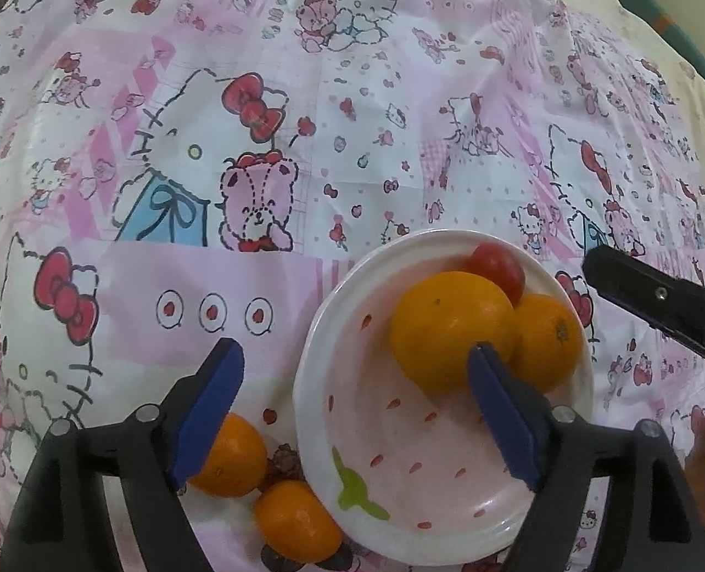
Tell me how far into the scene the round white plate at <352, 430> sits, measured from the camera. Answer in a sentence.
Judging by eye, the round white plate at <352, 430> is 16.5 centimeters from the camera.
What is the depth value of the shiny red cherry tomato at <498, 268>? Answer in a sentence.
The depth of the shiny red cherry tomato at <498, 268> is 17.4 centimeters.
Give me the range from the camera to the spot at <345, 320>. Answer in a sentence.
The range from the camera to the spot at <345, 320> is 16.7 centimeters.
